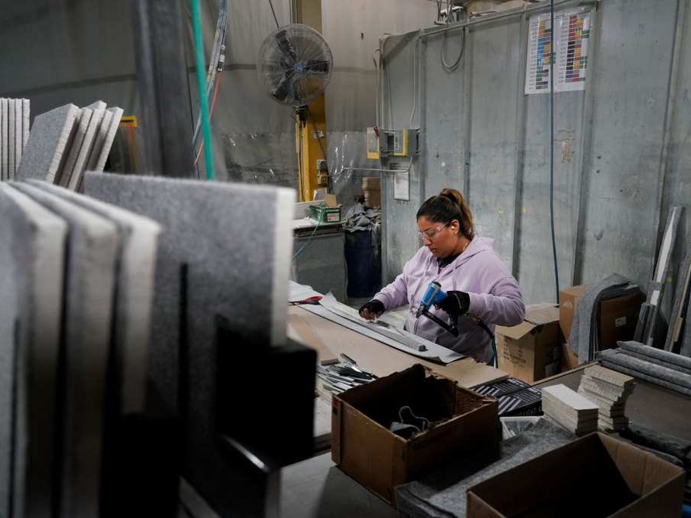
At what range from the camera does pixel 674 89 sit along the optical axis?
8.74 ft

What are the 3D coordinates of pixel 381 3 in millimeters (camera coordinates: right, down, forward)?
(384, -2695, 5561)

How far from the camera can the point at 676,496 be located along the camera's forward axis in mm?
1067

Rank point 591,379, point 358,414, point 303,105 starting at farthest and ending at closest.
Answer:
point 303,105 → point 591,379 → point 358,414

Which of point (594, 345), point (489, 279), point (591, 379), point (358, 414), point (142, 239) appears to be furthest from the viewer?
point (594, 345)

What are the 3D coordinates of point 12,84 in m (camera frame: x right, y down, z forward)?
(-2.47, -1.29, 3.90)

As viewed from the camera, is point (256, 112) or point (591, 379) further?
point (256, 112)

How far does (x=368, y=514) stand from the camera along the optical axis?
3.73 feet

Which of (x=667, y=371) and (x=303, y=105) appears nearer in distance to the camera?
(x=667, y=371)

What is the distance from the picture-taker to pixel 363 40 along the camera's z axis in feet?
18.2

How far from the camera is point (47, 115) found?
1.25 metres

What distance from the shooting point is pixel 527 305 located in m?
3.47

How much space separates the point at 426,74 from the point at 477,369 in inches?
118

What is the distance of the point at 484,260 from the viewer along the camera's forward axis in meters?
2.15

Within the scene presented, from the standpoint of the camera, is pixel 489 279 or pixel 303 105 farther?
pixel 303 105

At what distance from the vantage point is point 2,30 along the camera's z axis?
3.79m

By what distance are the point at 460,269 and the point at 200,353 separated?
1831 millimetres

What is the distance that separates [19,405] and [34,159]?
0.91 m

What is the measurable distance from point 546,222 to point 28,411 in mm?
3427

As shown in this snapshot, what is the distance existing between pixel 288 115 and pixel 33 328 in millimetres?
5072

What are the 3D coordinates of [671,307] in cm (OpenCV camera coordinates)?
(173, 26, 281)

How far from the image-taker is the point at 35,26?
12.9 feet

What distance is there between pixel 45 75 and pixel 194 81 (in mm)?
1121
